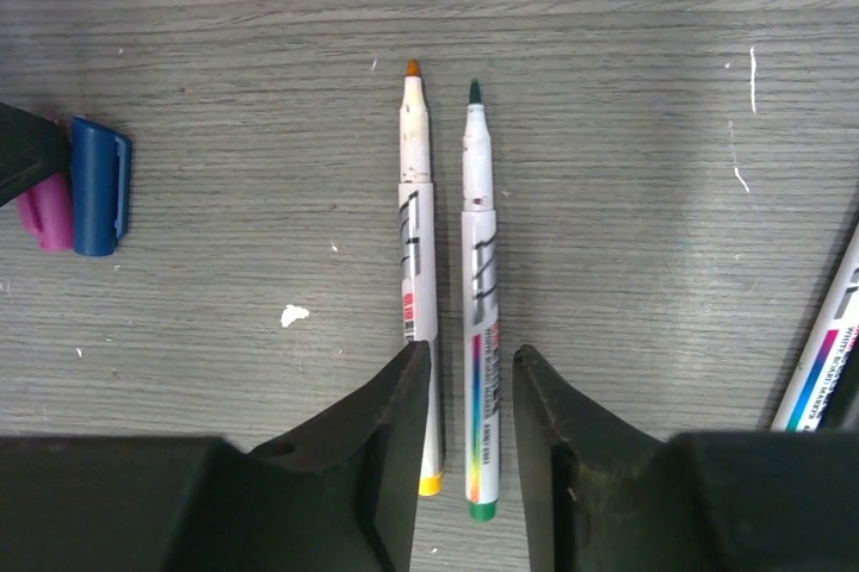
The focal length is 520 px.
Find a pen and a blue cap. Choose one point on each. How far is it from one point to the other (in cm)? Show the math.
Pen: at (479, 225), depth ≈ 14.3 cm
Blue cap: at (103, 148), depth ≈ 15.4 cm
Offset in the image plane ≈ 11.6 cm
Depth offset = 15.4 − 14.3 = 1.1 cm
Total distance = √(offset in the image plane² + depth offset²) = √(11.6² + 1.1²) = 11.7 cm
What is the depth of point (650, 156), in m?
0.14
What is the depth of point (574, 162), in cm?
14.8
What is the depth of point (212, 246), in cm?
16.6
